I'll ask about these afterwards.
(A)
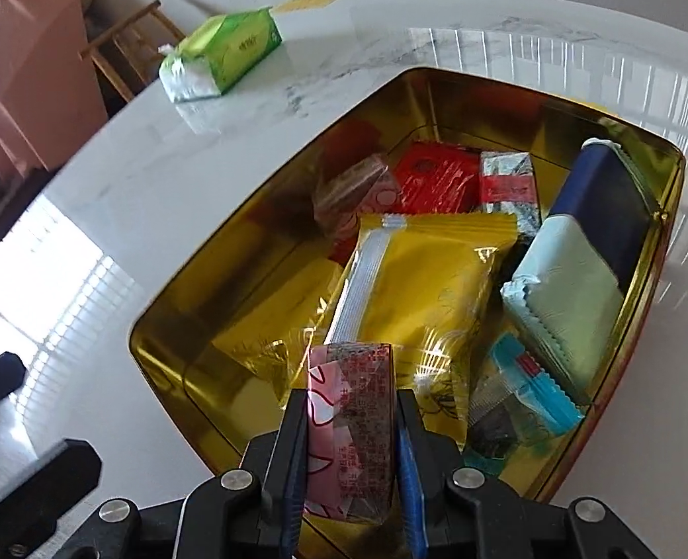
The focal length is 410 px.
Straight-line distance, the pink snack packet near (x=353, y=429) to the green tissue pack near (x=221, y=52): 43 cm.
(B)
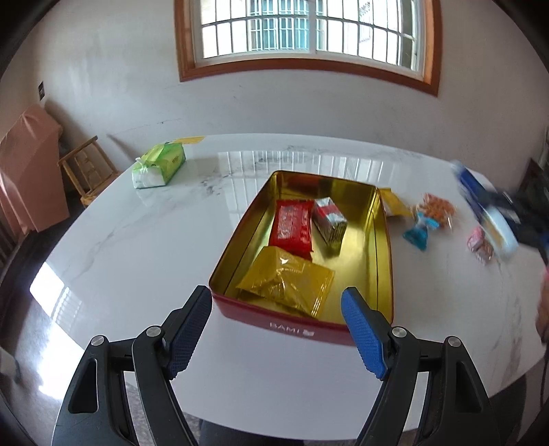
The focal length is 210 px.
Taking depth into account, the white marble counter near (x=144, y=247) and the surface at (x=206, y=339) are 19 cm apart.
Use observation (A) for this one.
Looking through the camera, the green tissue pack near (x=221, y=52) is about 39 cm away.
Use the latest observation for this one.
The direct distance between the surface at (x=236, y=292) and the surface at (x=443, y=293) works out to 28 cm.
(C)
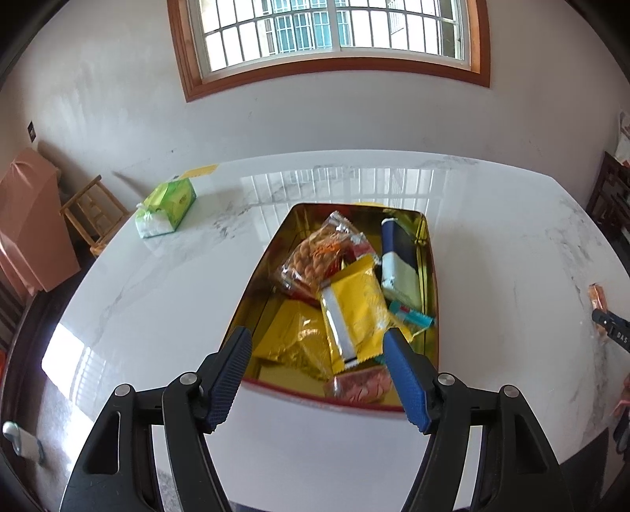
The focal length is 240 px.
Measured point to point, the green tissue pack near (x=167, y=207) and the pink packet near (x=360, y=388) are 44 cm apart.
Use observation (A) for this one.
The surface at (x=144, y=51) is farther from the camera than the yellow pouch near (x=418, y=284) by 120 cm.
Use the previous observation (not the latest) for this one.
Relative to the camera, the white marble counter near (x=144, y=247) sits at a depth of 29 cm.
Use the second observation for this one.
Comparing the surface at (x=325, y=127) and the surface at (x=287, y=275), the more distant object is the surface at (x=325, y=127).
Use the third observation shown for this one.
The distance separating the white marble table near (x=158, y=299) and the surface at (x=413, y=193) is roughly 47 cm.
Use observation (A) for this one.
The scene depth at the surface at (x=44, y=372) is 25 cm.
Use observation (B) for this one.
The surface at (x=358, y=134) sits 107 cm from the camera.
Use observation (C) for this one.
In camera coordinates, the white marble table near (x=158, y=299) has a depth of 29 cm.
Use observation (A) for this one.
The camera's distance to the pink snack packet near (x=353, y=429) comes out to 10 cm.
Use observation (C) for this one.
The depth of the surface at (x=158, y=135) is 100 cm.
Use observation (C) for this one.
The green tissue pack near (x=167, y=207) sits 39 cm from the camera.
